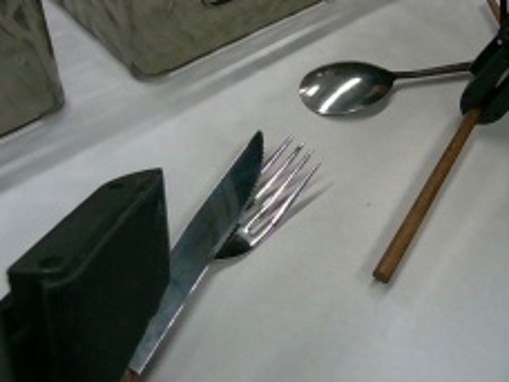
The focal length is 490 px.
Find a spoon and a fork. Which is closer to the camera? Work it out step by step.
Spoon: at (342, 86), depth: about 25.8 cm
Fork: at (284, 179), depth: about 21.4 cm
Comparison: 21.4 < 25.8
Answer: fork
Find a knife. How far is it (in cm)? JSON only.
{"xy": [213, 224], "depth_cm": 18.3}
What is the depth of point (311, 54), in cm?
27.3
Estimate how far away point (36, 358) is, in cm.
6.4
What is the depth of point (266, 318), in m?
0.173
